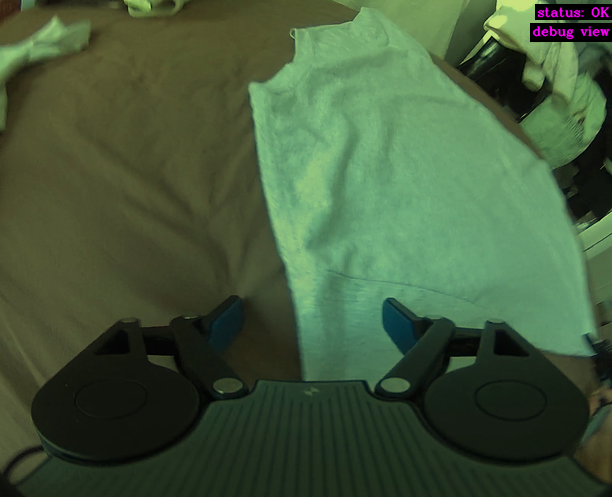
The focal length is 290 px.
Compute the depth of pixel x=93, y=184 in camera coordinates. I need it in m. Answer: The distance between the lens and pixel x=93, y=184 is 0.150 metres.
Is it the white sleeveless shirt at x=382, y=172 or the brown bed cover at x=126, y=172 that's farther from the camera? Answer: Out of the white sleeveless shirt at x=382, y=172 and the brown bed cover at x=126, y=172, the one further from the camera is the white sleeveless shirt.
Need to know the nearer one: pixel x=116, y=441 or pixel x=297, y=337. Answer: In the depth comparison of pixel x=116, y=441 and pixel x=297, y=337, the closer one is pixel x=116, y=441.
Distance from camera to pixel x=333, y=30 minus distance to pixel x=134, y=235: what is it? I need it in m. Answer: Pixel x=333, y=30 is more remote from the camera than pixel x=134, y=235 by 0.194 metres.
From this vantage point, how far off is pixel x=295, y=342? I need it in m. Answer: In camera coordinates, pixel x=295, y=342 has a depth of 0.162 metres.
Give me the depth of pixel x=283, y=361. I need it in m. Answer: The photo places pixel x=283, y=361 at a depth of 0.154 metres.
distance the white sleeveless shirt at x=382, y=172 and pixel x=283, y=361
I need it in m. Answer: In the real scene, the white sleeveless shirt at x=382, y=172 and pixel x=283, y=361 are separated by 0.184 metres, point to point.
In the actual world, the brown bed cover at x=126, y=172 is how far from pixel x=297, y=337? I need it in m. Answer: In the real scene, the brown bed cover at x=126, y=172 and pixel x=297, y=337 are separated by 0.157 metres, point to point.
